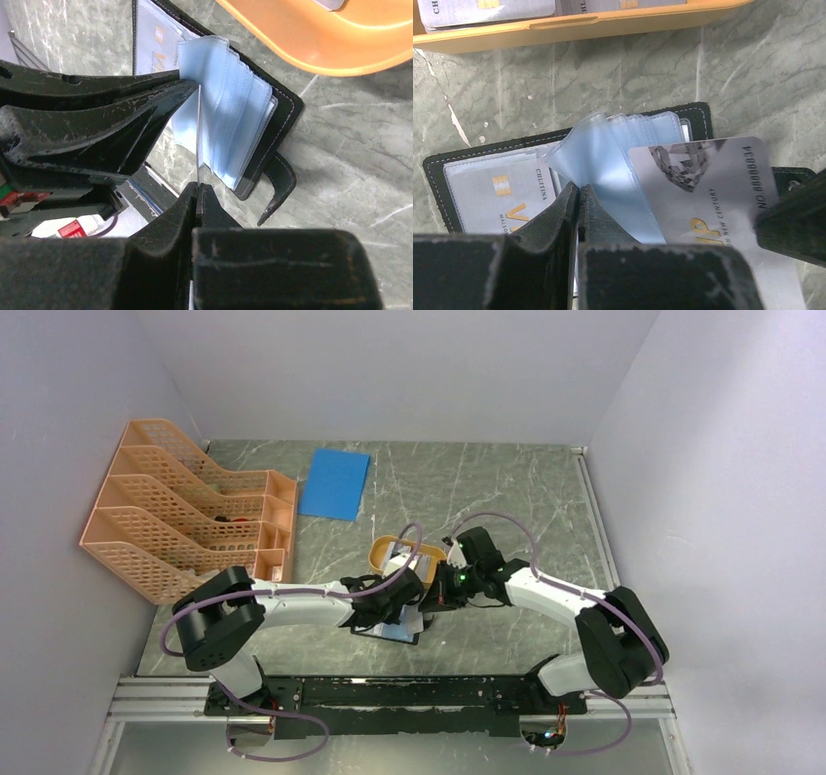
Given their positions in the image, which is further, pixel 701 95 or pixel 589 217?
pixel 701 95

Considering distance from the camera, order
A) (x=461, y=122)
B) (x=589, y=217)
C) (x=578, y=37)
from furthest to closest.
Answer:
(x=461, y=122) > (x=578, y=37) > (x=589, y=217)

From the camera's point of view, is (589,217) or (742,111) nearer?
(589,217)

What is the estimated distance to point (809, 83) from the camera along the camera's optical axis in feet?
0.512

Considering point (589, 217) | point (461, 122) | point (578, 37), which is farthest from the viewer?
point (461, 122)

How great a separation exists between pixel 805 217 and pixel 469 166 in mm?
152

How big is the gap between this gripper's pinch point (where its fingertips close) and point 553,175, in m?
0.018

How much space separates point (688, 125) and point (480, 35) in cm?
10.8

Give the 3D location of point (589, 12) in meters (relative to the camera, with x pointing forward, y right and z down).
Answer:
(0.131, -0.014, -0.067)

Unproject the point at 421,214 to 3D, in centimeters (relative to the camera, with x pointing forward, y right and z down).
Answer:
(15.5, -11.8, 3.5)

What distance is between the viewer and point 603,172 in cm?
14.9

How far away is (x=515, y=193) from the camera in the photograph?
0.498ft

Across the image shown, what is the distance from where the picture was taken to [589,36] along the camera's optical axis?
12.7cm

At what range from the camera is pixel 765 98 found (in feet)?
0.512

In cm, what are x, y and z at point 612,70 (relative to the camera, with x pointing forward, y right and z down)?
(14.6, -0.4, -4.4)

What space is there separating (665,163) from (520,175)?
0.082 metres

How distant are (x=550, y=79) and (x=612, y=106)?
0.116 ft

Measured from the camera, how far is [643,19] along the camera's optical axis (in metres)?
0.106

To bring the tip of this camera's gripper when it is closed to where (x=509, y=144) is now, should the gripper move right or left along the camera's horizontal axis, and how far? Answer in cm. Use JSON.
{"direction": "left", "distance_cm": 4.0}

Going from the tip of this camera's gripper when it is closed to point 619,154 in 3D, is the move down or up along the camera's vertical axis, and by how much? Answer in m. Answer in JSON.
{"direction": "up", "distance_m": 0.019}

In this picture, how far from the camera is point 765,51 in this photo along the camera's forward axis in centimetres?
15.0

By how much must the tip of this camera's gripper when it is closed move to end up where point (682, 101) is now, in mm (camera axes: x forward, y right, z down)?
(5, 54, -47)

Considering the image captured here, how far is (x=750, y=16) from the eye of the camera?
0.146m

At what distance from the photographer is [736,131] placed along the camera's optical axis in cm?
15.9

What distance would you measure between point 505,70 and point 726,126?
123 mm

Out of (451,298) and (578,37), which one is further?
(578,37)

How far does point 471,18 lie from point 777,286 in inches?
6.32
